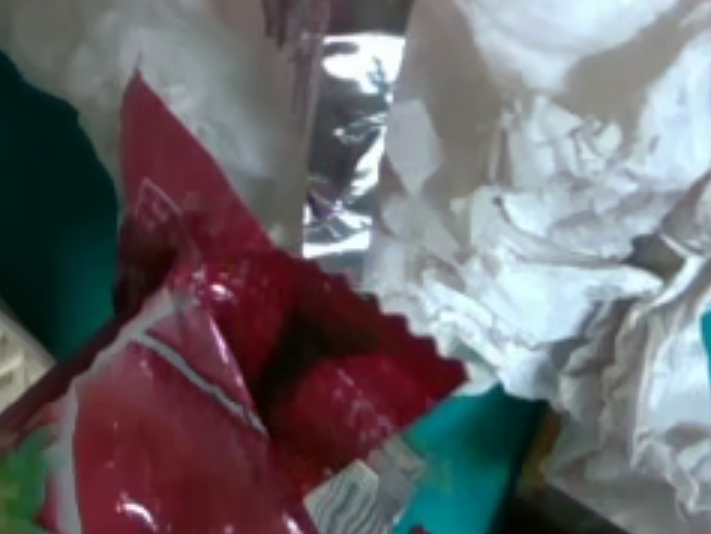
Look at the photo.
[request] Give me the range from the camera to point (202, 340). In cm, please.
[reply] 9.3 centimeters.
[request] How long would a straight line from point (202, 340) to point (517, 514) be (cm)?
[reply] 3.4 centimeters.
[request] Point (394, 154) or point (157, 388): which one is nearer the camera?
[reply] Point (157, 388).
[request] Who's farther from the camera here, point (4, 358) or point (100, 7)?
[reply] Point (4, 358).
